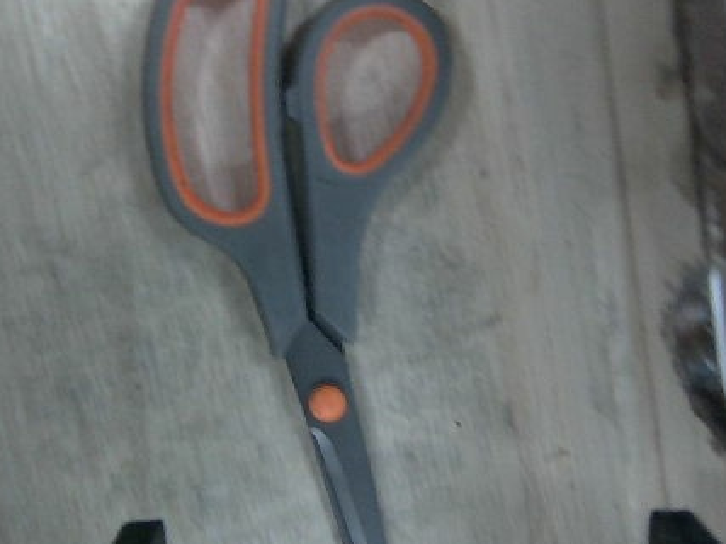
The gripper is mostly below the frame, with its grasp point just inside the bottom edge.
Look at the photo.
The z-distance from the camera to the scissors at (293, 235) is 204 mm.
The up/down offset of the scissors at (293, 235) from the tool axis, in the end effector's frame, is 56 mm up.
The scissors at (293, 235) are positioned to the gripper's left.
